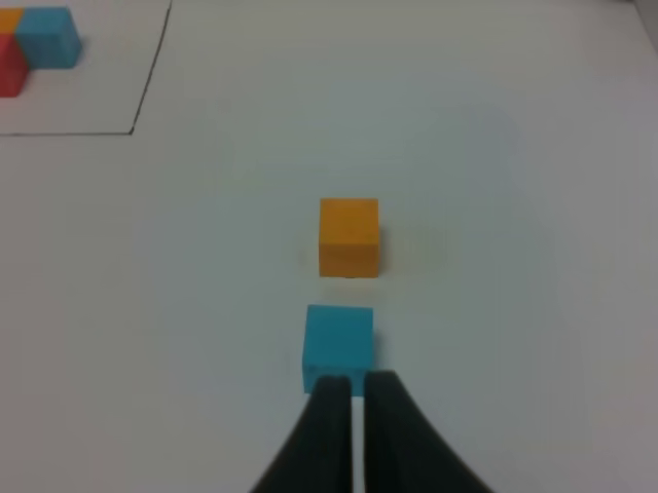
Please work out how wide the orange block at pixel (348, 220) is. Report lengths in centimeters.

3.9 cm

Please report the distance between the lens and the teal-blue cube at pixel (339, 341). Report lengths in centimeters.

37.1 cm

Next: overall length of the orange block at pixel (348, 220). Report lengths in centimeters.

5.5 cm

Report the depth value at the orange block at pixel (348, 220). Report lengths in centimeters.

42.6 cm

